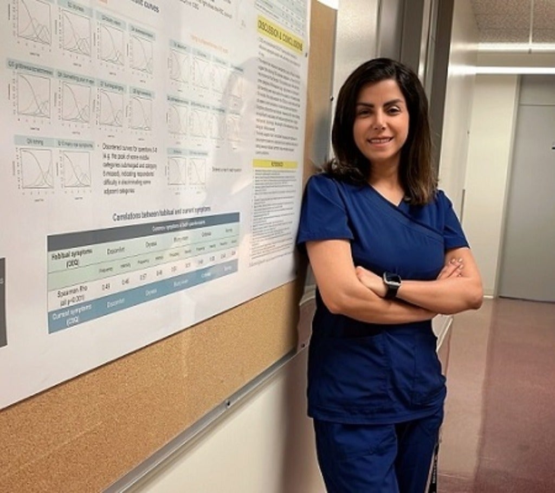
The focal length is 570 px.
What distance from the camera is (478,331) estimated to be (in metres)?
5.35

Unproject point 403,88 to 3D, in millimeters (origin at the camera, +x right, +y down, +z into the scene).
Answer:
(336, -421, 1521)

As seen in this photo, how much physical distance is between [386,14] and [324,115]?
83 centimetres

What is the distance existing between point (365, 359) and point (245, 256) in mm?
472

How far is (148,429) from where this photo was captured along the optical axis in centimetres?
92

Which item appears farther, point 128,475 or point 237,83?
point 237,83

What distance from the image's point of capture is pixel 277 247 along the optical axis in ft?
4.46

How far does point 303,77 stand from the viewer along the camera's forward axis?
1.42m

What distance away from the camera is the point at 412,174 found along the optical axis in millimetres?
1577

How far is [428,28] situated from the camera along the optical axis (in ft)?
8.77

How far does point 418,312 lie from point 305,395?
0.49m

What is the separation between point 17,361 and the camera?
2.13 feet

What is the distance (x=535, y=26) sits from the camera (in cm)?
489

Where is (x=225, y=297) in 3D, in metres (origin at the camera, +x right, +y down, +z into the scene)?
(-0.10, 0.10, 1.12)

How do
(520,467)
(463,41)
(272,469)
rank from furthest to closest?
(463,41) → (520,467) → (272,469)

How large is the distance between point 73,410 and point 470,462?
2584 millimetres

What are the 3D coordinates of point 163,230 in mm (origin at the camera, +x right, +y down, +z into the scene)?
(-179, -25, 894)

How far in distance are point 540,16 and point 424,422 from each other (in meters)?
4.17

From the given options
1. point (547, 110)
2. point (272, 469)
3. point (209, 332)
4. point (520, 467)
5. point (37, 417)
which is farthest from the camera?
point (547, 110)

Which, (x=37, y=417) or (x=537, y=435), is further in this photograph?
(x=537, y=435)

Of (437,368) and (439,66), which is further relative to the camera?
(439,66)

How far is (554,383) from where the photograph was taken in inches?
159

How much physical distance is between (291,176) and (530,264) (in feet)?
19.4
